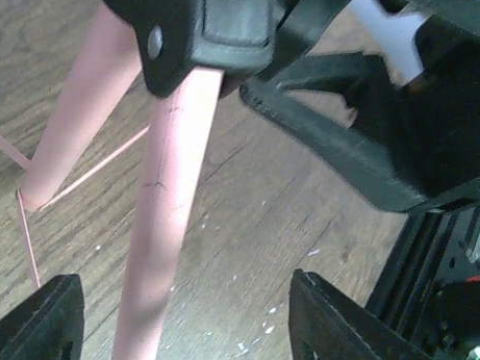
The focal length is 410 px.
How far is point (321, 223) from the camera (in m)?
0.407
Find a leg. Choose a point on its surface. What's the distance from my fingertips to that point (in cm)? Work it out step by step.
Where the fingertips would meet: pixel (186, 296), depth ≈ 9.5 cm
Leg: pixel (181, 121), depth ≈ 8.3 cm
Ahead = object depth - fingertip depth = 8.3 - 9.5 = -1.2 cm
Right of the fingertips ≈ -0.1 cm
Down from the fingertips ≈ -4.0 cm
Distance = √(ahead² + right² + down²) = √((-1.2)² + (-0.1)² + (-4.0)²) = 4.2 cm
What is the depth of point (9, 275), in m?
0.265
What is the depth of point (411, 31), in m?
0.584
